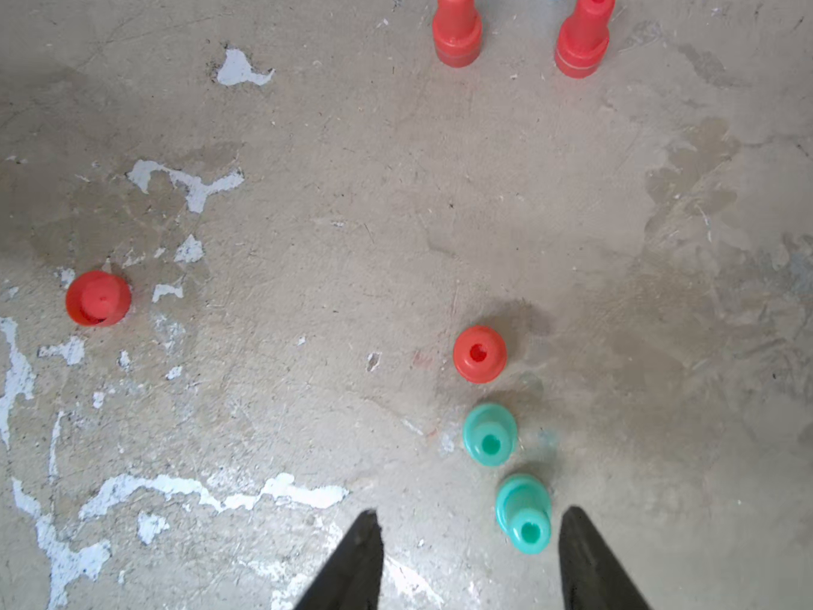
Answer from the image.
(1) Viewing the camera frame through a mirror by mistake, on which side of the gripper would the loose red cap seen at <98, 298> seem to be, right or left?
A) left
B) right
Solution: B)
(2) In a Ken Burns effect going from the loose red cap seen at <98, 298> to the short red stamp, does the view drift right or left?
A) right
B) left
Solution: A)
